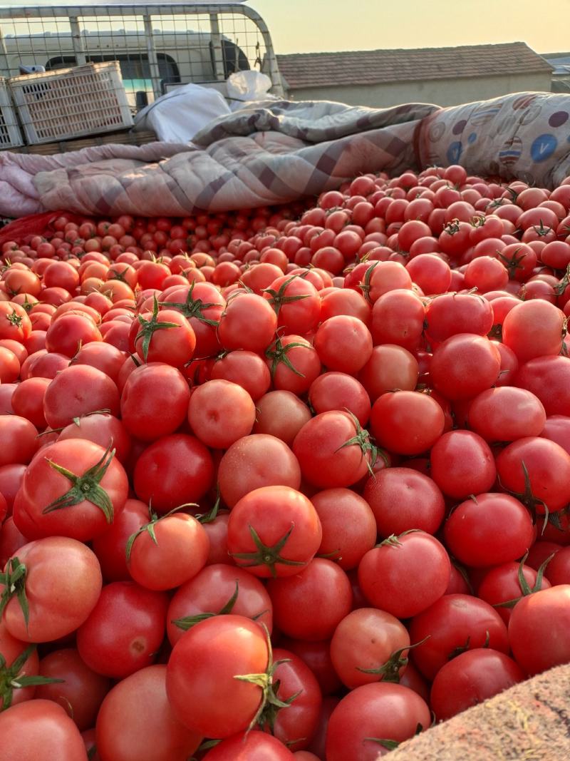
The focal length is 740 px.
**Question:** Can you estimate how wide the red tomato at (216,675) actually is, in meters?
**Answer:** ~0.077 m

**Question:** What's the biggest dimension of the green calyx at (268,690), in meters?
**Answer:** ~0.069 m

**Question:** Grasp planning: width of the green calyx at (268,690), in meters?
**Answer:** ~0.041 m

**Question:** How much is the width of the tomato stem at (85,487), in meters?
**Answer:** ~0.058 m

